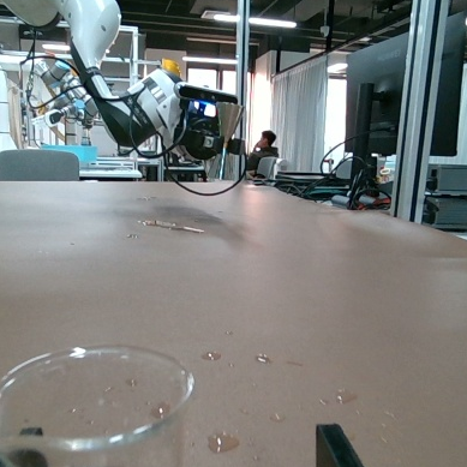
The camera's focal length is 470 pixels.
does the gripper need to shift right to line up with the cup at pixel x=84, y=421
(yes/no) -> No
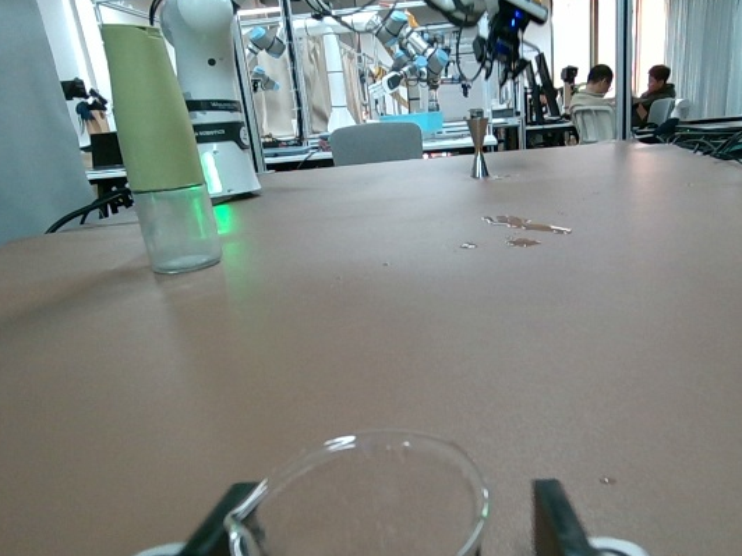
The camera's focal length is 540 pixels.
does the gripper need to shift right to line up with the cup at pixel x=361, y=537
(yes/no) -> No
